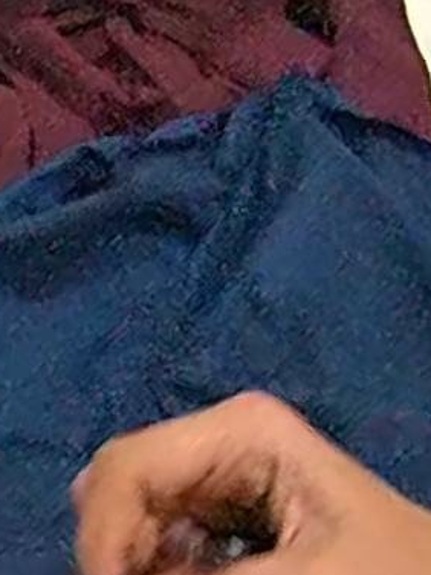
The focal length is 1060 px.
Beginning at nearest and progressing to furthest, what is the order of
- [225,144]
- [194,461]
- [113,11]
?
[194,461] < [225,144] < [113,11]

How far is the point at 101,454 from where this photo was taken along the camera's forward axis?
11.86 inches

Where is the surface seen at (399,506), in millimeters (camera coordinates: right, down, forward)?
(55, 65, 330)

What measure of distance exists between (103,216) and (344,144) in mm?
152

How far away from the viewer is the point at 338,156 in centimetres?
61.7

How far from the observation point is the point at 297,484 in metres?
0.30

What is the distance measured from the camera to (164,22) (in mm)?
722

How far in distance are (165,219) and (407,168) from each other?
147mm

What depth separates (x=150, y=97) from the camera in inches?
25.81

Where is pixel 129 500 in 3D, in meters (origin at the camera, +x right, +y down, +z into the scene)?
(-0.024, 0.057, 0.294)

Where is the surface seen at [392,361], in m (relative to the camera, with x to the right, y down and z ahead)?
(0.093, 0.038, 0.574)

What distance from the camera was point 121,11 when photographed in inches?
28.38

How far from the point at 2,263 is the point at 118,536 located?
11.60 inches

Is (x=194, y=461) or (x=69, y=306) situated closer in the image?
(x=194, y=461)

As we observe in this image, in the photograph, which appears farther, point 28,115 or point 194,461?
point 28,115

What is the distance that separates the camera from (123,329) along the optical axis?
1.853ft

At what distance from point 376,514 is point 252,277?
27.9 centimetres

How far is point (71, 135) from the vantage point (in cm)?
62.9

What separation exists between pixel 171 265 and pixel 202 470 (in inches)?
11.36

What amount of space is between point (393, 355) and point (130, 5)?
1.040 ft

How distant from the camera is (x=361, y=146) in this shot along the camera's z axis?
628mm

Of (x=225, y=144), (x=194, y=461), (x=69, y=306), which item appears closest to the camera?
(x=194, y=461)

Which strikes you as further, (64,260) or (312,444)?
(64,260)
